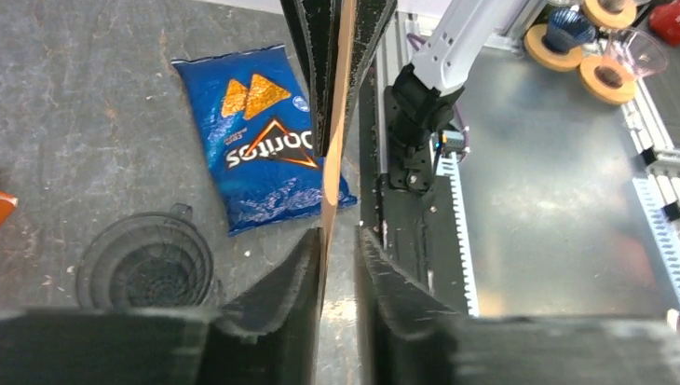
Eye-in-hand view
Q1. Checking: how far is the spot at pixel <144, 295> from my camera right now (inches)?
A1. Roughly 14.9in.

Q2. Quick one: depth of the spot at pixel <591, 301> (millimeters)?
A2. Roughly 581mm.

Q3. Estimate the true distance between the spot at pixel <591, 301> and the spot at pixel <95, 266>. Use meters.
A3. Roughly 0.626m.

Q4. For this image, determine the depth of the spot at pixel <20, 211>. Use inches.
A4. Roughly 19.3in.

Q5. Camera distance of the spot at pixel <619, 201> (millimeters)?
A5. Roughly 681mm.

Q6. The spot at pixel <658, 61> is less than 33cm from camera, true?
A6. No.

